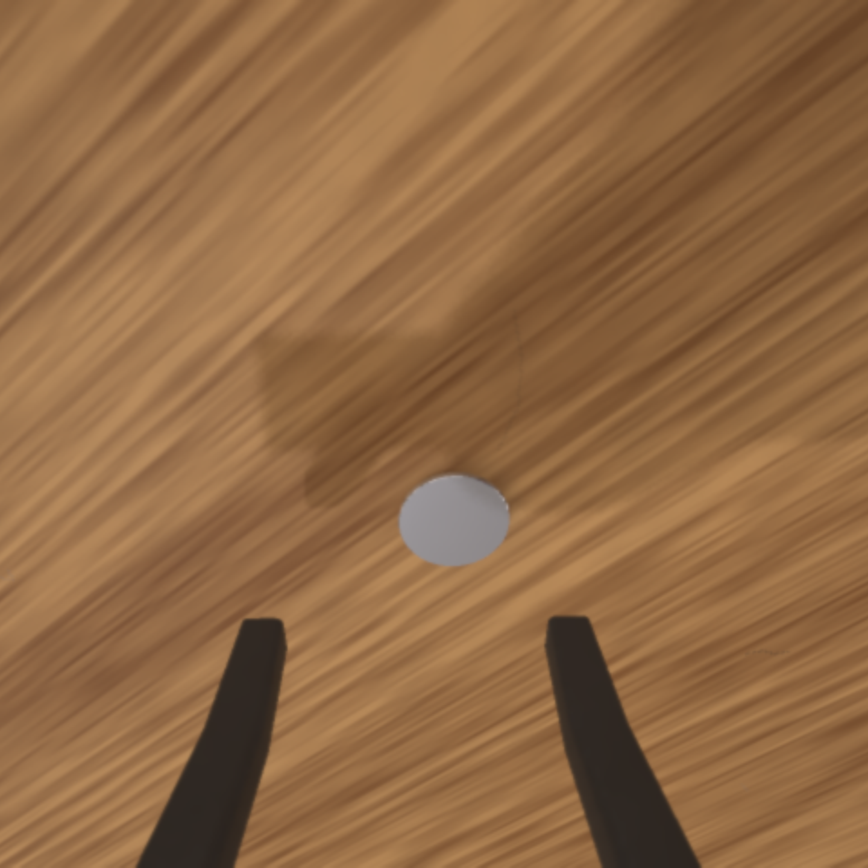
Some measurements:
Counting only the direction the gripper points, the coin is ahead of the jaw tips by 3.2 cm.
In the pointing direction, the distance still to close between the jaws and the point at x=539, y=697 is 2.9 cm.
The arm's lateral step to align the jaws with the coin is 0.9 cm right.
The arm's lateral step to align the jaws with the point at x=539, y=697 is 3.2 cm right.
